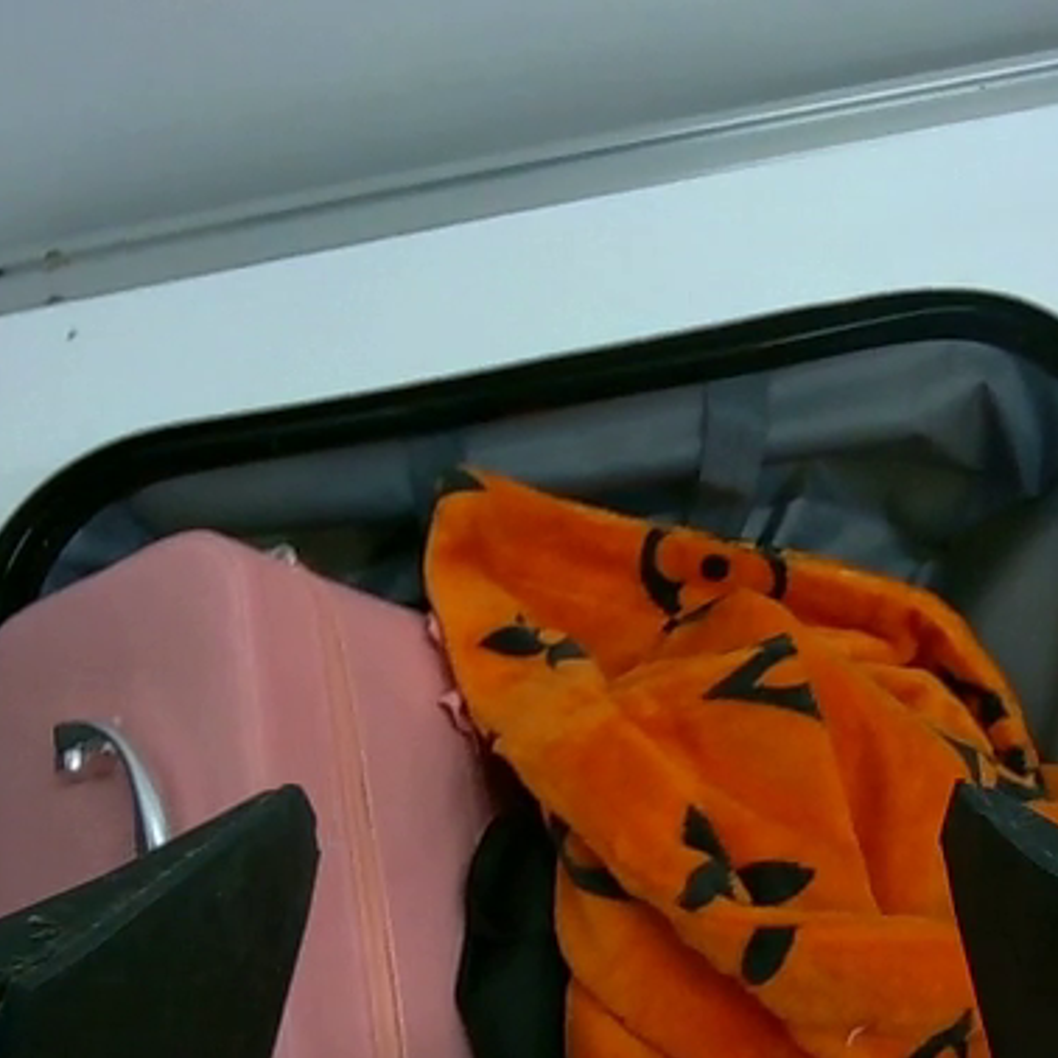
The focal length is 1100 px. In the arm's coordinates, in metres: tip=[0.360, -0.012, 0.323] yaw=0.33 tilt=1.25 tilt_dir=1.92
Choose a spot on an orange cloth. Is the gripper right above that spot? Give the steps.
Orange cloth: pixel (734, 925)
Where the gripper would land: (684, 967)
Gap right in the image ≈ 0.014 m
Gap up in the image ≈ 0.008 m
Image right, in the arm's axes = (cos(yaw), sin(yaw)) = (cos(0.33), sin(0.33)) = (0.946, 0.324)
Image up, in the arm's axes = (-sin(yaw), cos(yaw)) = (-0.324, 0.946)
Move = gap right × image right + gap up × image up = 0.014 × (0.946, 0.324) + 0.008 × (-0.324, 0.946) = (0.011, 0.012) m
Target = tip + move = (0.360, -0.012) + (0.011, 0.012) = (0.371, 0.000) m
Distance to move = √(0.011² + 0.012²) = 0.016 m
Lined up (within 0.02 m)? 0.016 < 0.02, so yes
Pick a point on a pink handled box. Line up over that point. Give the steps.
Pink handled box: pixel (359, 869)
Where the gripper would land: (684, 967)
Gap right in the image ≈ -0.095 m
Gap up in the image ≈ 0.028 m
Image right, in the arm's axes = (cos(yaw), sin(yaw)) = (cos(0.33), sin(0.33)) = (0.946, 0.324)
Image up, in the arm's axes = (-sin(yaw), cos(yaw)) = (-0.324, 0.946)
Move = gap right × image right + gap up × image up = -0.095 × (0.946, 0.324) + 0.028 × (-0.324, 0.946) = (-0.099, -0.004) m
Target = tip + move = (0.360, -0.012) + (-0.099, -0.004) = (0.261, -0.016) m
Distance to move = √((-0.099)² + (-0.004)²) = 0.099 m
Lined up already (within 0.02 m)? 0.099 ≥ 0.02, so no
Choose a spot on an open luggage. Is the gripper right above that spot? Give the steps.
Open luggage: pixel (888, 463)
Where the gripper would land: (684, 967)
Gap right in the image ≈ 0.077 m
Gap up in the image ≈ 0.189 m
Image right, in the arm's axes = (cos(yaw), sin(yaw)) = (cos(0.33), sin(0.33)) = (0.946, 0.324)
Image up, in the arm's axes = (-sin(yaw), cos(yaw)) = (-0.324, 0.946)
Move = gap right × image right + gap up × image up = 0.077 × (0.946, 0.324) + 0.189 × (-0.324, 0.946) = (0.012, 0.204) m
Target = tip + move = (0.360, -0.012) + (0.012, 0.204) = (0.372, 0.192) m
Distance to move = √(0.012² + 0.204²) = 0.204 m
Lined up (within 0.02 m)? 0.204 ≥ 0.02, so no
